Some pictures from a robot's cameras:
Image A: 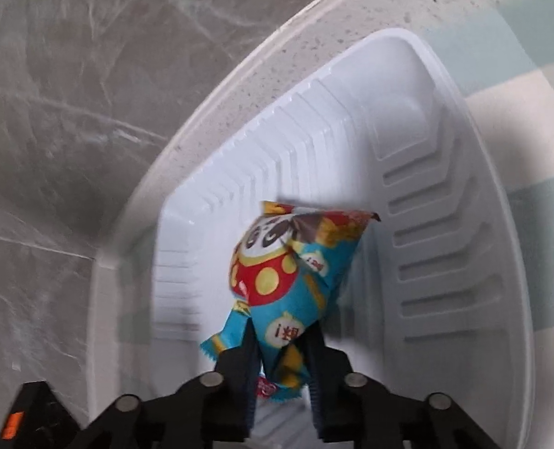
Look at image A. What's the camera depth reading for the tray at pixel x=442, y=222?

4.0 inches

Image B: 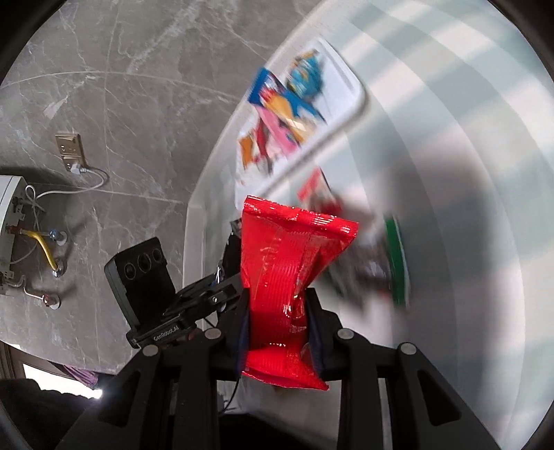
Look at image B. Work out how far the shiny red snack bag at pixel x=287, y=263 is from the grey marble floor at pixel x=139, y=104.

17.8 inches

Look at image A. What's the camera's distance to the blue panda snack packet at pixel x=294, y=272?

4.1 inches

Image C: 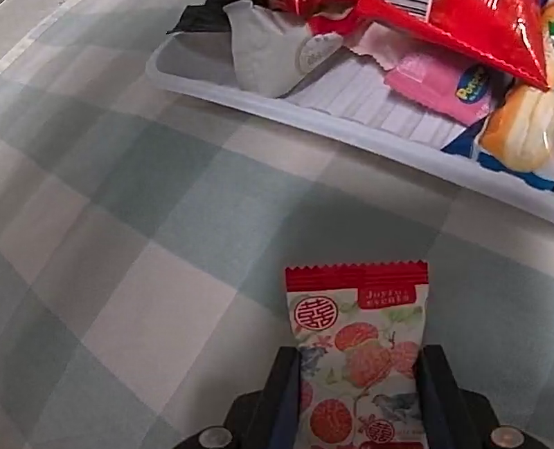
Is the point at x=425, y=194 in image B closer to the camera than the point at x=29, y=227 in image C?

yep

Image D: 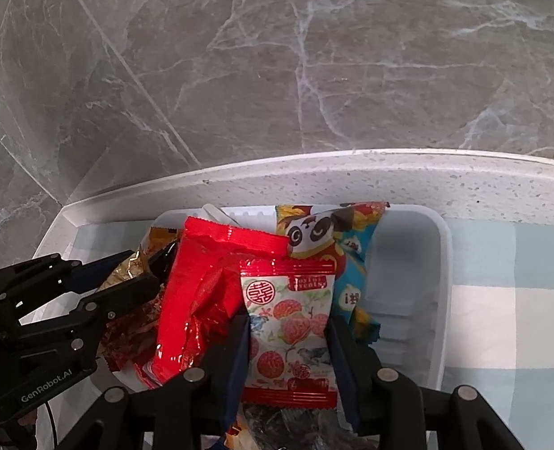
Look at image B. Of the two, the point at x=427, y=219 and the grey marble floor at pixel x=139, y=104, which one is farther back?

the grey marble floor at pixel x=139, y=104

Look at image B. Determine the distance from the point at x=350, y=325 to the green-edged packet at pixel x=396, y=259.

2.8 inches

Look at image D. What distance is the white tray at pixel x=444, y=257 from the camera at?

5.1 inches

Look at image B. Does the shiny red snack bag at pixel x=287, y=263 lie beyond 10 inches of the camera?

nope

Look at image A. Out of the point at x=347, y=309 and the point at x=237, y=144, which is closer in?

the point at x=347, y=309

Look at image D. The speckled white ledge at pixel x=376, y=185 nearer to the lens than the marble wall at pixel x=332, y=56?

nope

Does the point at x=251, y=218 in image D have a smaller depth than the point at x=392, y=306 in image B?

nope

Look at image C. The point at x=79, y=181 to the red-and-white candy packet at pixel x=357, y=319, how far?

7.0 inches

